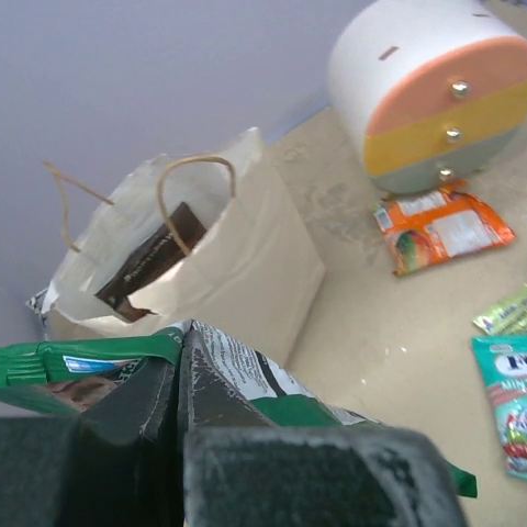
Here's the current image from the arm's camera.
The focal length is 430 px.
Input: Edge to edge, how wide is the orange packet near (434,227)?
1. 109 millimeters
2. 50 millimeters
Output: 1
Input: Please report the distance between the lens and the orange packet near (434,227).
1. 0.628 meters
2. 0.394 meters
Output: 1
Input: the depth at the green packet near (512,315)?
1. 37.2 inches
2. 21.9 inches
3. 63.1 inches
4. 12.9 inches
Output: 2
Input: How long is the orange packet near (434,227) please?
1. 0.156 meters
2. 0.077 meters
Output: 1
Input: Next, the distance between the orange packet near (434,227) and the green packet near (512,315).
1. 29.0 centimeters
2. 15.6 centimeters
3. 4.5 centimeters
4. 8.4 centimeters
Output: 2
